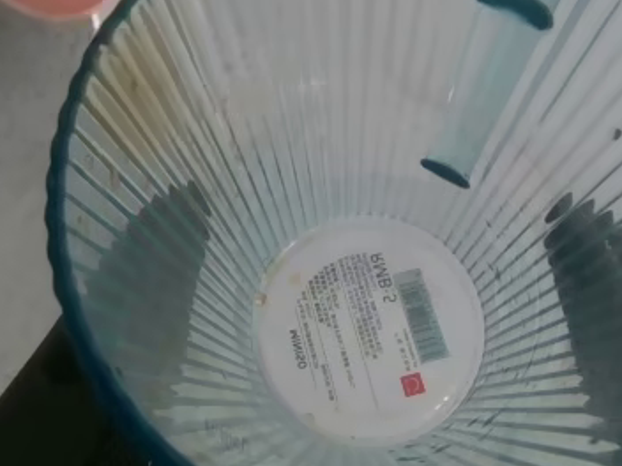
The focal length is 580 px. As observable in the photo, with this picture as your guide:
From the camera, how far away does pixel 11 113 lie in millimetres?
354

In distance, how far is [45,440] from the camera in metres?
0.072

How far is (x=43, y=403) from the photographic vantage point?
0.076 m

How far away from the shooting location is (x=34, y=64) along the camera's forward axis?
1.186 ft

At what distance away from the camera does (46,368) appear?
0.080 meters

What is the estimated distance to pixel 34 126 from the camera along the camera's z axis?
1.225 ft

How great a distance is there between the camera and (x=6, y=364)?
0.400 m
